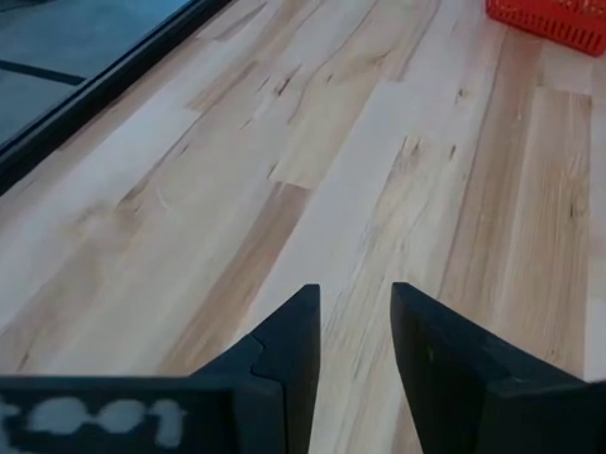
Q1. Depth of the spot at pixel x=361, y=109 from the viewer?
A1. 34.6 centimeters

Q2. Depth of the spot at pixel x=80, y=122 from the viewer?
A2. 36.7 centimeters

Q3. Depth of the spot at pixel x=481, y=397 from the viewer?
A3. 5.9 centimeters

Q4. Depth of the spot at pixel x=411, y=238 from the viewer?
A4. 25.6 centimeters

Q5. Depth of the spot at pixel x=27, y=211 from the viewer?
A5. 30.6 centimeters

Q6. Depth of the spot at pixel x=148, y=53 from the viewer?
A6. 42.1 centimeters

